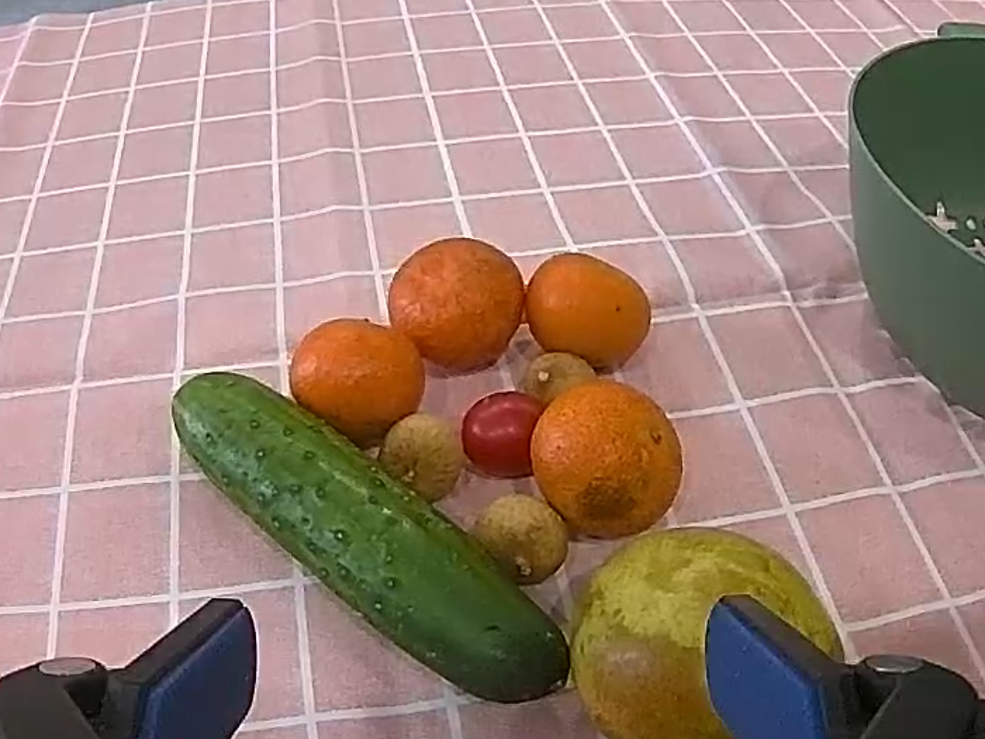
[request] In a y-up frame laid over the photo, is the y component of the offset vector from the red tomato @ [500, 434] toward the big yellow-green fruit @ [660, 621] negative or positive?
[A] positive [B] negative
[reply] [B]
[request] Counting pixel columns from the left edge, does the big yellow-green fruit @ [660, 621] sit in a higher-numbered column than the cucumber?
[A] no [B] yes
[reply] [B]
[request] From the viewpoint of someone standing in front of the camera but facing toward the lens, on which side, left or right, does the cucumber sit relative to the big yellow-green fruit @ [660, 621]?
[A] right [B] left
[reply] [A]
